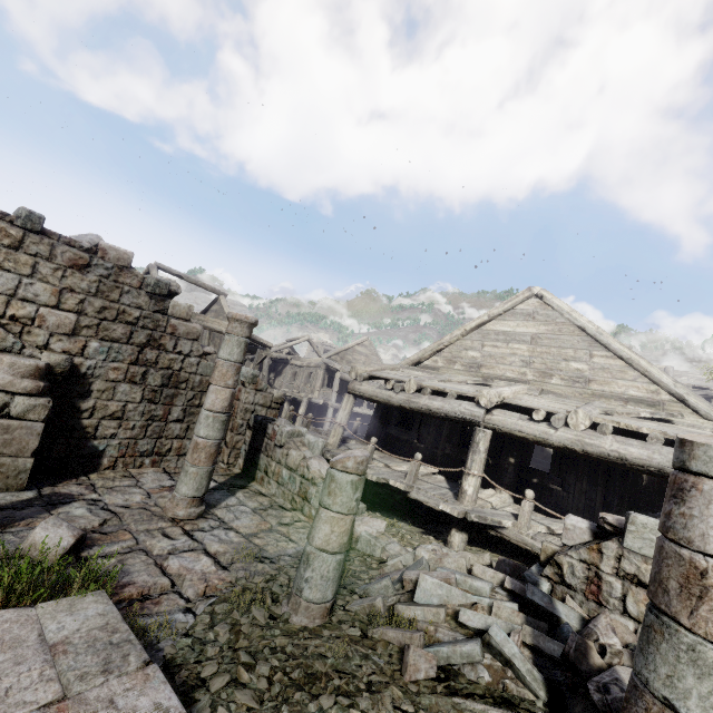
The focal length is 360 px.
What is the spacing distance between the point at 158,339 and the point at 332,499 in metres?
6.11

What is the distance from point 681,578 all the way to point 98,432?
30.6ft

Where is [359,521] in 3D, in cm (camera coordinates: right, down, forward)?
(6, 349, 752)

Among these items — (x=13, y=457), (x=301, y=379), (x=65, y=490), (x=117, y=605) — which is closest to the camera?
(x=117, y=605)

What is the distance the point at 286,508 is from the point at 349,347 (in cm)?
2194

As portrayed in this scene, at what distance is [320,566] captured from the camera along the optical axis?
175 inches

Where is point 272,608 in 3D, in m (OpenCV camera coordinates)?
(-1.08, 3.23, 4.57)

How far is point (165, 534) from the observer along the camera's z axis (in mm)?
5922

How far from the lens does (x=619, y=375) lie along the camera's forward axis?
8.95m

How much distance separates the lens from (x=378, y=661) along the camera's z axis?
3857 millimetres

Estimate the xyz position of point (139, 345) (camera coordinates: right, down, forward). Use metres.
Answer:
(-4.87, -0.24, 8.01)

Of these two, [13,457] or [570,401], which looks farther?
[570,401]

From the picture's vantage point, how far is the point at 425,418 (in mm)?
11961

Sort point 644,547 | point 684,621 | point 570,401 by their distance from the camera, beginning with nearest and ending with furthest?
point 684,621
point 644,547
point 570,401

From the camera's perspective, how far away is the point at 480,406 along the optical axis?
8.62 meters

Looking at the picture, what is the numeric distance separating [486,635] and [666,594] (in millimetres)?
2147

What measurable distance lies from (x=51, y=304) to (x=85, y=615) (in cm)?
581

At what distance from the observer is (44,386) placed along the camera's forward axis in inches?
249

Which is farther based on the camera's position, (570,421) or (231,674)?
(570,421)

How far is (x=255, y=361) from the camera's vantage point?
21.0 m

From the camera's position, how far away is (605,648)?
3834mm

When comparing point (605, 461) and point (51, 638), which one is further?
point (605, 461)

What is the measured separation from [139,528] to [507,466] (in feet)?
27.6
